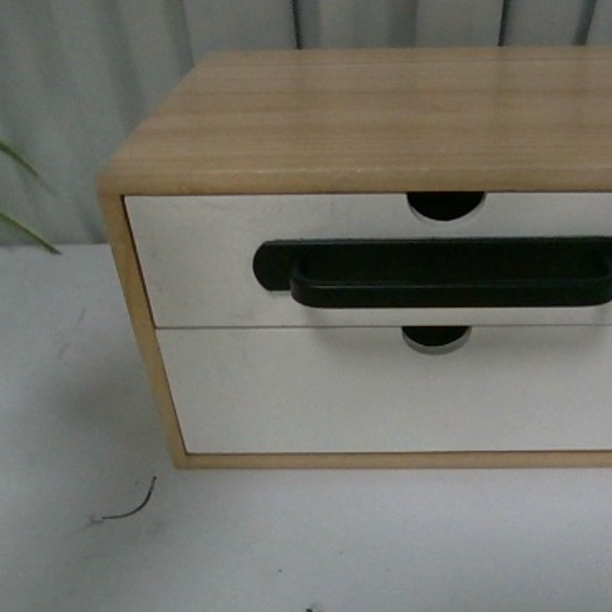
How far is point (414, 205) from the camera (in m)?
0.320
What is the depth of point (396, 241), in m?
0.327
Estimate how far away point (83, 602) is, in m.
0.367
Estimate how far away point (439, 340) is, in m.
0.369
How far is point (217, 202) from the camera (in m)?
0.320
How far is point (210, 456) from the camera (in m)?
0.421
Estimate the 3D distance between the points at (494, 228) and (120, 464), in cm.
28.4
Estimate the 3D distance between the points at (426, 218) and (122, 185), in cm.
15.4
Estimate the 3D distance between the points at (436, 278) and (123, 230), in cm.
16.1
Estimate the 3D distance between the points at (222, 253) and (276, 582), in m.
0.189
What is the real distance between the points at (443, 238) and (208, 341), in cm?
14.6
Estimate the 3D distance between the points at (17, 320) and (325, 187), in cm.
42.3
